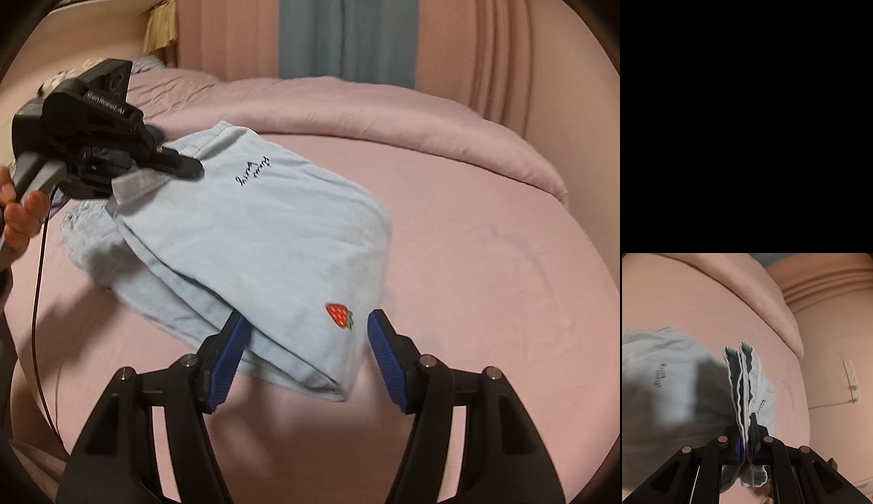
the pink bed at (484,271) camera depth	19.8 centimeters
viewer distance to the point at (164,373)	6.8 centimeters
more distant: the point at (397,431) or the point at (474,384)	the point at (397,431)
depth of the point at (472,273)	19.7 centimeters
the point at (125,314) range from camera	17.3 centimeters
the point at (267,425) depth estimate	12.0 centimeters
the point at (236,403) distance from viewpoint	13.0 centimeters
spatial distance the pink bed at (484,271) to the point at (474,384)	18.4 centimeters
